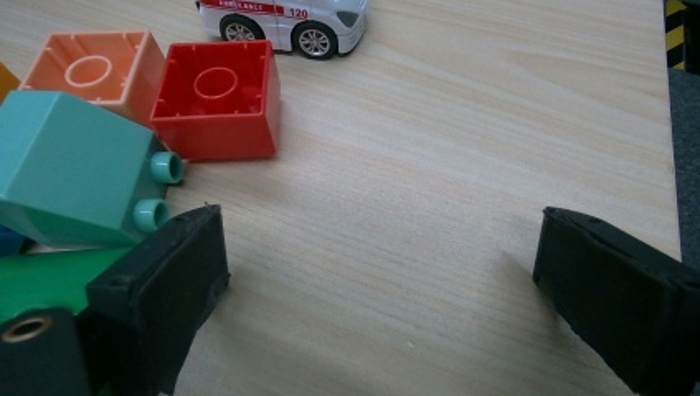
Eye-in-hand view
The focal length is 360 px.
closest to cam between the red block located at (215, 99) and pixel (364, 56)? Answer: red block located at (215, 99)
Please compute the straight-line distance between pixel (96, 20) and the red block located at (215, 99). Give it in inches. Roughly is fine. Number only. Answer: 4
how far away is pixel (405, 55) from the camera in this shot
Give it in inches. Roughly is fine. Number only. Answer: 6
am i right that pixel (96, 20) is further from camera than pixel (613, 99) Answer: Yep
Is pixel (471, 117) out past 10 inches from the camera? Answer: Nope
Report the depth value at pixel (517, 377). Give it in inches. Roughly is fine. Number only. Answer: 3
